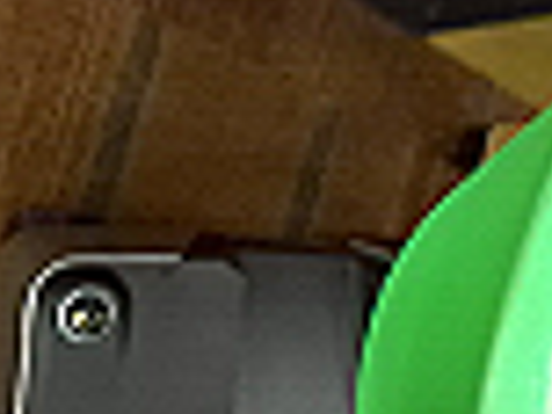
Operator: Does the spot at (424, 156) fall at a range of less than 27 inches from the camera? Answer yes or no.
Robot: no
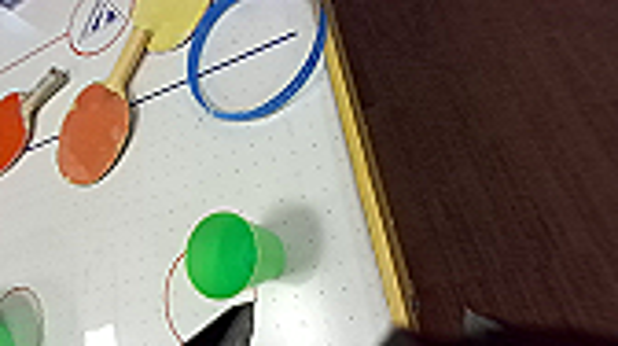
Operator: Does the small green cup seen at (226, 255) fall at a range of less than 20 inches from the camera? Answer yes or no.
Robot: yes
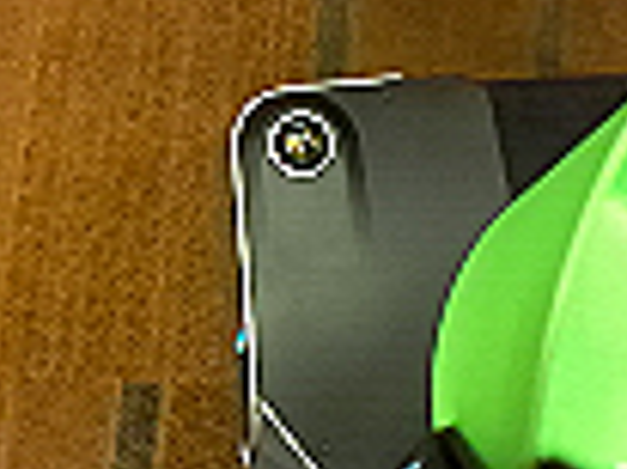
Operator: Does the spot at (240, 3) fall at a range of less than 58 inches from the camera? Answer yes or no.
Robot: yes
